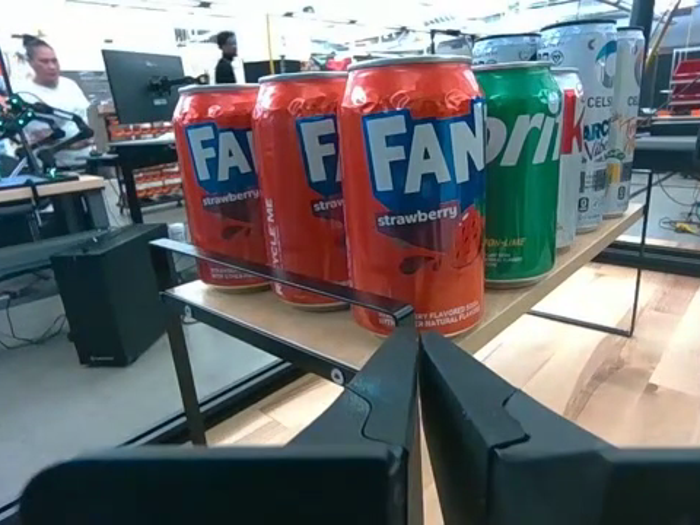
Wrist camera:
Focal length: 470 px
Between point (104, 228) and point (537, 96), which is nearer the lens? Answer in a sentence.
Comparing how far point (537, 96) and point (104, 228) are from the camera, the nearer is point (537, 96).

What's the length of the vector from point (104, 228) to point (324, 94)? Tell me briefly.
Straight-line distance, point (104, 228) to point (324, 94): 2.74 metres.

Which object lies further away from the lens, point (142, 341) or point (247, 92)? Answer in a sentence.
In terms of distance to the camera, between point (142, 341) and point (247, 92) the larger belongs to point (142, 341).

